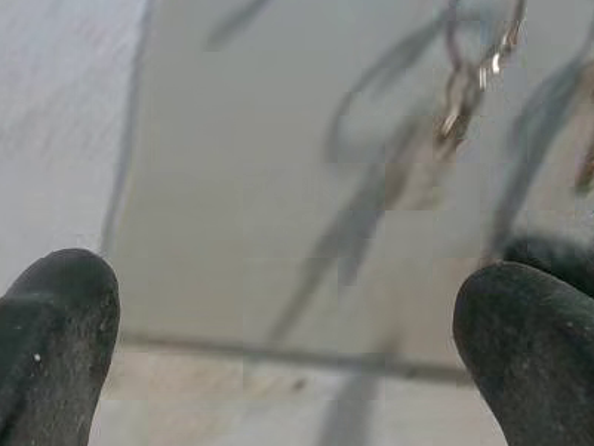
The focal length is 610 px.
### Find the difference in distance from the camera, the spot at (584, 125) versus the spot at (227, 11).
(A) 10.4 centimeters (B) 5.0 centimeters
B

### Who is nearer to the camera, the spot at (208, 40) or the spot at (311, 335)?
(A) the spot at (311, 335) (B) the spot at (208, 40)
B

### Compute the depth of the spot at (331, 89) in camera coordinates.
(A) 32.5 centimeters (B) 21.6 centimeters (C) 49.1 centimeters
B

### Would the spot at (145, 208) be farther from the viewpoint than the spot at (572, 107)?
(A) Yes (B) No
B

